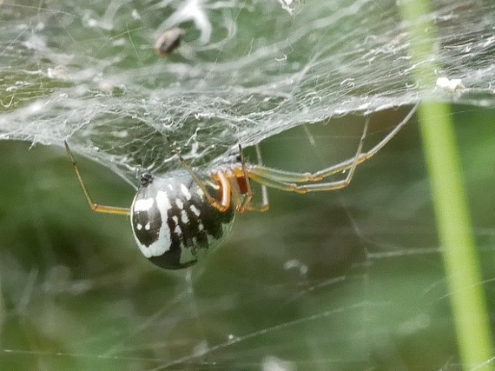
Prompt: Sanity check: how long is the spider at 213,200 really? Give it in centimeters. Tell me briefly.
Response: Around 1.6 centimeters long.

Prompt: I'd like the distance from the camera to the spider at 213,200. Give it in centimeters. Tell me briefly.
Response: Roughly 4.0 centimeters.

Prompt: Can I get the width of the spider at 213,200? Give it in centimeters. Tell me briefly.
Response: Close to 0.5 centimeters.

